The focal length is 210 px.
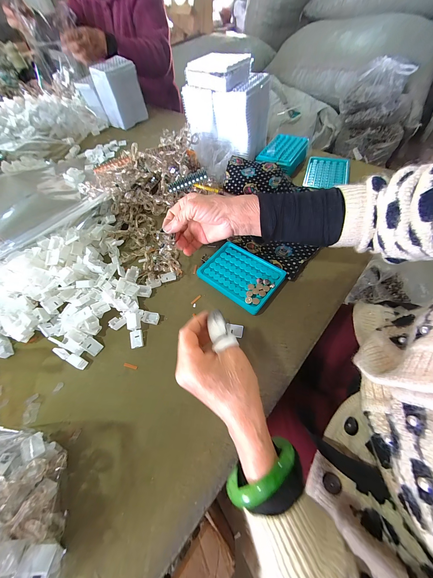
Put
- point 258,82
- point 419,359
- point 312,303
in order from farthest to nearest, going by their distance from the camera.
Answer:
point 258,82
point 312,303
point 419,359

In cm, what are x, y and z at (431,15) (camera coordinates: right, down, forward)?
(156.2, -198.5, 149.7)

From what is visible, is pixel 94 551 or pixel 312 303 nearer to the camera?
pixel 94 551

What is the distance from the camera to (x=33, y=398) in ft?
0.990

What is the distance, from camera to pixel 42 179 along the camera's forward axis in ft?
1.908

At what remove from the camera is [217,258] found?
396mm

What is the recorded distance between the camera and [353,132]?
4.317 ft

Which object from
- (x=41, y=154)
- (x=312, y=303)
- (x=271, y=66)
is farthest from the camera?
(x=271, y=66)

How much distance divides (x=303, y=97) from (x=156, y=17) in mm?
1168

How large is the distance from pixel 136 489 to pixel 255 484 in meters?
0.151

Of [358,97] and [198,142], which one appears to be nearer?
[198,142]

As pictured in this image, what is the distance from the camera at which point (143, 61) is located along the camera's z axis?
0.892 metres

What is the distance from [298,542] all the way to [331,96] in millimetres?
2264

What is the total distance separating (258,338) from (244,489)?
6.89 inches

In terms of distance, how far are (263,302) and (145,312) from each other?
0.653 feet

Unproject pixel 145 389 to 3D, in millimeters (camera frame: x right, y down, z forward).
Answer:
(-102, 144, 296)

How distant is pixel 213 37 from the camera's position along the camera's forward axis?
5.510 ft

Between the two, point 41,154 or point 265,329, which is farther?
point 41,154

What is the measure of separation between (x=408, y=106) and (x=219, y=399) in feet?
6.531

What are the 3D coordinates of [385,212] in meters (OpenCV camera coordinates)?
(0.213, -0.096, 0.259)

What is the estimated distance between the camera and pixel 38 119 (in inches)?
33.81

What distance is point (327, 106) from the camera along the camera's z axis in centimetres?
148.8

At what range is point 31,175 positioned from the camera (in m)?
0.581
